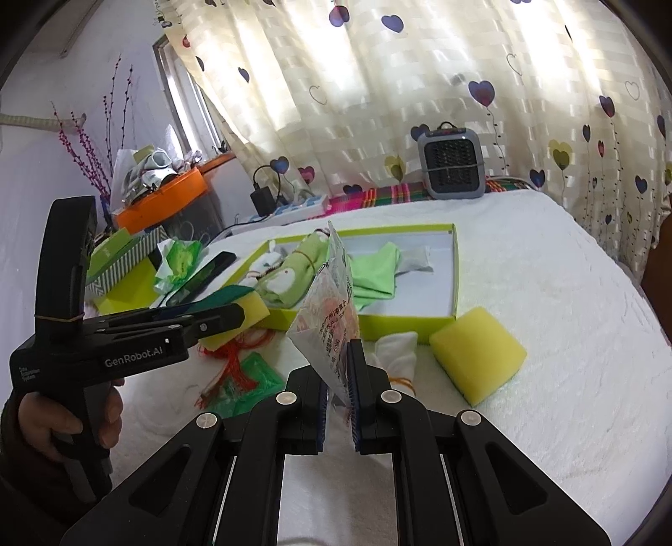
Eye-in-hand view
[request] Which object, point [144, 193] or point [503, 282], has more distance to the camera? Tell me briefly.
[reply] Point [144, 193] lies farther out.
[request] Where in the image do you see a plain yellow sponge block, and how far from the camera (in cm)?
[reply] [476, 355], 14.3 cm
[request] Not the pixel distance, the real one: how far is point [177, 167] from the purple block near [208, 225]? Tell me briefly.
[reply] I can't spot any purple block.
[request] please estimate depth for point [447, 143]
Tell me briefly.
[reply] Approximately 36.8 cm.
